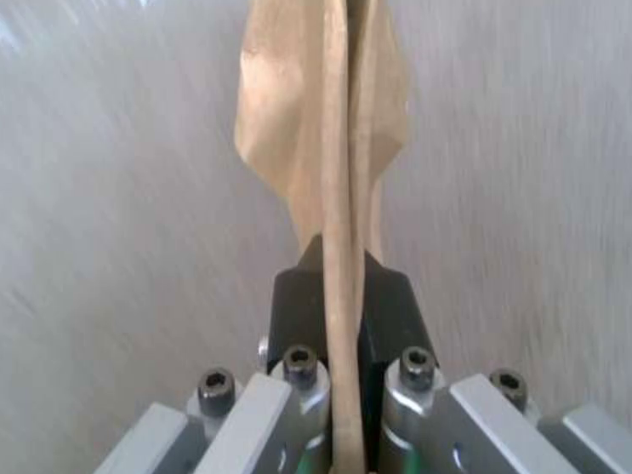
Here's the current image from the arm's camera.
sensor-to-spot at pixel (x=0, y=259) distance	9.5 in
the spot at pixel (x=554, y=115) camera depth	9.3 in
range to the spot at pixel (x=418, y=279)	8.7 in
the spot at pixel (x=625, y=82) camera distance	9.3 in
